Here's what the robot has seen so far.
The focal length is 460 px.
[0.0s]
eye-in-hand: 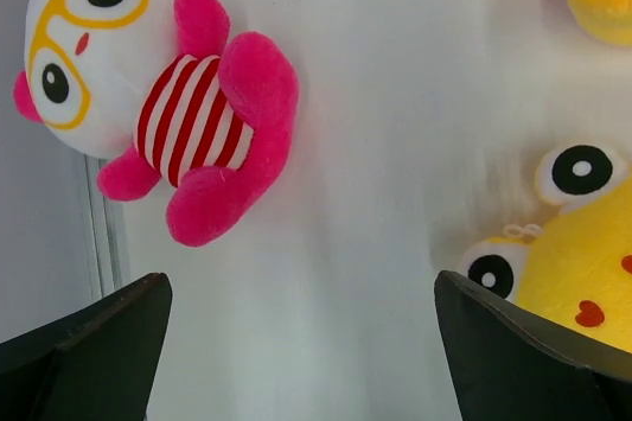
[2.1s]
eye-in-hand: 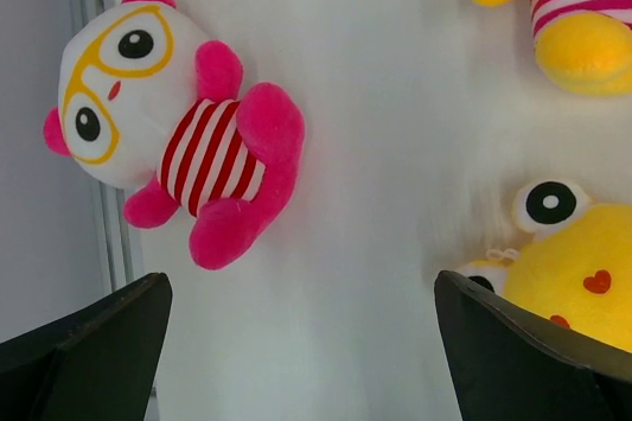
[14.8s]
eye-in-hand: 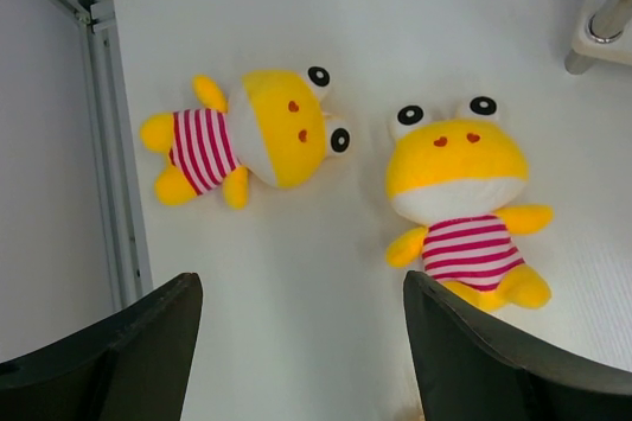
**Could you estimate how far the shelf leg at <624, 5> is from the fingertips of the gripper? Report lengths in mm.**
375

